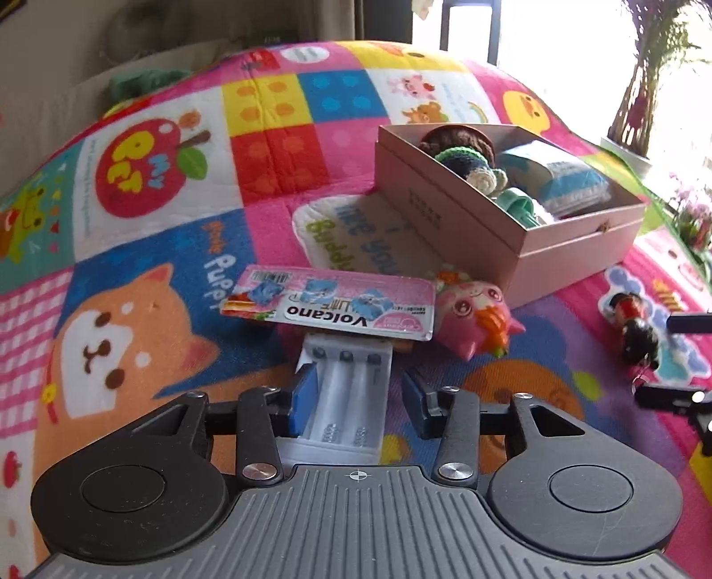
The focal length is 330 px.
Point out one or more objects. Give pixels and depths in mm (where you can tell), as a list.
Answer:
- pink pig toy (474, 320): 163 mm
- potted plant (645, 89)
- white battery charger (345, 392): 151 mm
- pink Volcano card pack (331, 303): 184 mm

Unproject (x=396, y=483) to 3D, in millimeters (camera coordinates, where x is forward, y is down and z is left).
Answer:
(58, 37, -8)

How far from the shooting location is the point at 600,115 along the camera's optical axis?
154.2 cm

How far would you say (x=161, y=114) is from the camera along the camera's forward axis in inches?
12.03

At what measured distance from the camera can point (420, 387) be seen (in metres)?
0.114

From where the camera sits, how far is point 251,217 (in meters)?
0.294

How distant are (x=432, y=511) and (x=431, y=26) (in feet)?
12.110

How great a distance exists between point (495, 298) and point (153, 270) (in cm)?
25.6

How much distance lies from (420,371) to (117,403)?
0.599 ft

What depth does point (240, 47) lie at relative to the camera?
0.745 metres

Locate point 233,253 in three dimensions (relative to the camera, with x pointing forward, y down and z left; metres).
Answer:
(0.255, -0.033, 0.099)

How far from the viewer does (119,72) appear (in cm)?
63.2

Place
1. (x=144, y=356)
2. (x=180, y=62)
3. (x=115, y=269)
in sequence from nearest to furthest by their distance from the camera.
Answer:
(x=144, y=356), (x=115, y=269), (x=180, y=62)

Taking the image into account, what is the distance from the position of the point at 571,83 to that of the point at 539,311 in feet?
8.145

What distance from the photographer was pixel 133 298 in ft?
0.714

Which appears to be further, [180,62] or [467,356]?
[180,62]

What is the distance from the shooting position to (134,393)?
161 millimetres

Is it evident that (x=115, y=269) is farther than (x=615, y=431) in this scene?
Yes
